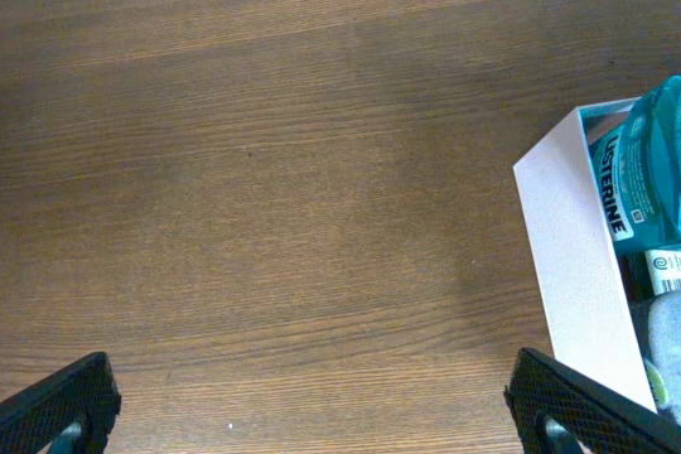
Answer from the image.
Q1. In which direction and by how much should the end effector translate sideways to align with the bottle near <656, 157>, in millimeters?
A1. 152 mm to the right

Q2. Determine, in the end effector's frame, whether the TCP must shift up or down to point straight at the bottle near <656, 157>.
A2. up

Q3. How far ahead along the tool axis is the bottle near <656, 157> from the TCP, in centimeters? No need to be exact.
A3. about 11 cm

